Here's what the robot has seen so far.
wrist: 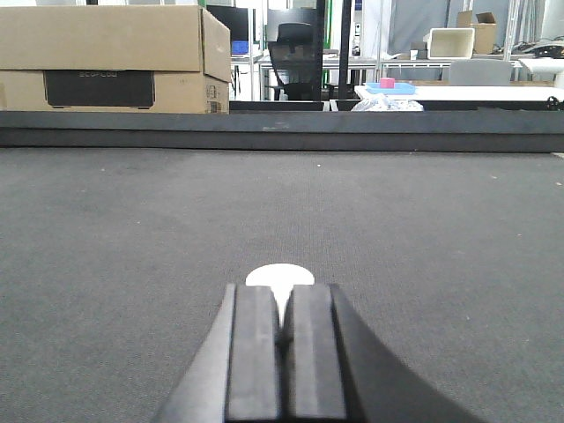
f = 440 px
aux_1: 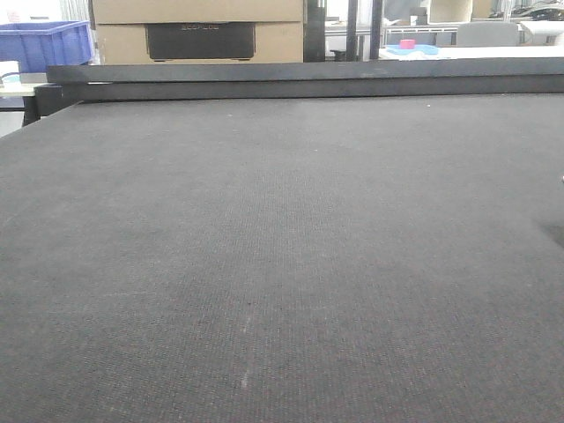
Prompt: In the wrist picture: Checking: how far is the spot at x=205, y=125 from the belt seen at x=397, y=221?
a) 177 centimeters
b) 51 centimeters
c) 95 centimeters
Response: b

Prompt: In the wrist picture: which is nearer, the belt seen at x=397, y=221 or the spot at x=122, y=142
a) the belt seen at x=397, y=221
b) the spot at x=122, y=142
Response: a

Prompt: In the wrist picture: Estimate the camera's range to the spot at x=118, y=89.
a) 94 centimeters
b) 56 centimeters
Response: a

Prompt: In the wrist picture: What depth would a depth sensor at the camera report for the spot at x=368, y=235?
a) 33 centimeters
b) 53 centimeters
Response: b

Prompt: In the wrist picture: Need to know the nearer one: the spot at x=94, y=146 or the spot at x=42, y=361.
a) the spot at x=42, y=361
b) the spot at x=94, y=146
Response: a

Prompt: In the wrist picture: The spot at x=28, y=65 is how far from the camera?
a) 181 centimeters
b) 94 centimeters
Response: b

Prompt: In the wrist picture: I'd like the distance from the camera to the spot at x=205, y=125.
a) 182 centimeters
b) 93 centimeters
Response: b

